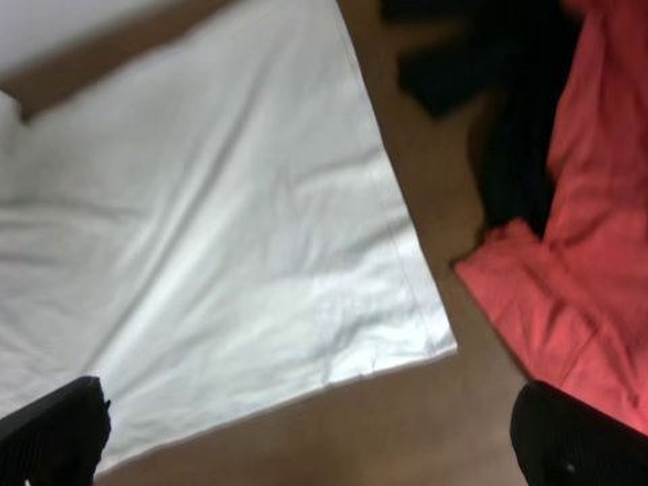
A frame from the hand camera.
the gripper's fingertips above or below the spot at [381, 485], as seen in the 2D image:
above
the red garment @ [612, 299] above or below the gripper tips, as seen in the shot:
above
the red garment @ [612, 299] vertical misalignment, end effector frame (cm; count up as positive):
-14.7
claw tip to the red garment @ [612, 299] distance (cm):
42.4
